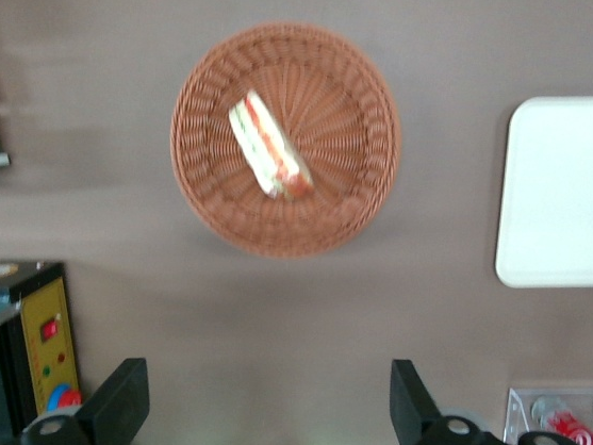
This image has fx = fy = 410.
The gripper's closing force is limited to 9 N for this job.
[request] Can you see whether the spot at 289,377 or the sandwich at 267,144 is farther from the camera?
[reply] The spot at 289,377.
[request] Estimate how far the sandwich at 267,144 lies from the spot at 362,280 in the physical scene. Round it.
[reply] 25 centimeters.
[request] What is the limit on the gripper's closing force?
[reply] The closing force is limited to 9 N.
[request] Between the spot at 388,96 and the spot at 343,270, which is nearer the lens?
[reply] The spot at 388,96.
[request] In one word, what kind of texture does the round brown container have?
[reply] Woven
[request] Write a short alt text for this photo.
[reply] A wrapped sandwich sits in a round wicker basket on a grey surface, with dark gripper fingers at the bottom edge.
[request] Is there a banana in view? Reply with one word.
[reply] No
